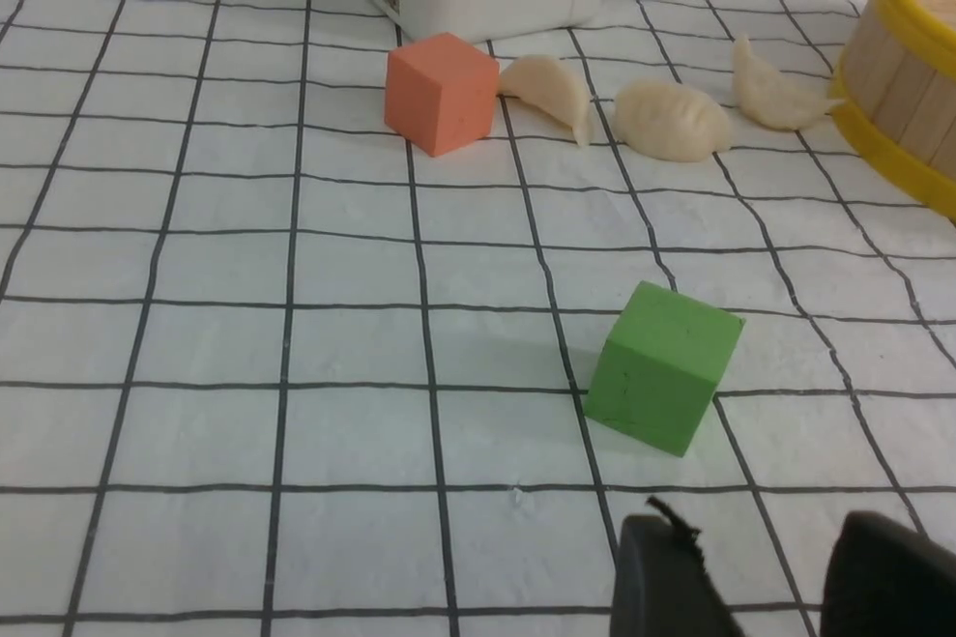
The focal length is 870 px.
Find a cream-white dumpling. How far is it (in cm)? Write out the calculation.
Position in the image: (672, 124)
Edges: (614, 113), (730, 130)
Size in pixels = √((730 − 614)² + (130 − 113)²) = 117 px
Real size ≈ 5.4 cm
Distance from the camera = focal length × real size / size in pixels = 870 × 5.4 / 117 = 40.2 cm
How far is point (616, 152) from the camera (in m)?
0.410
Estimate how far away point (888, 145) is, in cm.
41.1
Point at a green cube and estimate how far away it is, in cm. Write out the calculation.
Position in the image: (672, 339)
Edges: (630, 436), (690, 298)
Size in pixels = √((690 − 630)² + (436 − 298)²) = 150 px
Real size ≈ 4.8 cm
Distance from the camera = focal length × real size / size in pixels = 870 × 4.8 / 150 = 27.8 cm
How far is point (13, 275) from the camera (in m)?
0.312
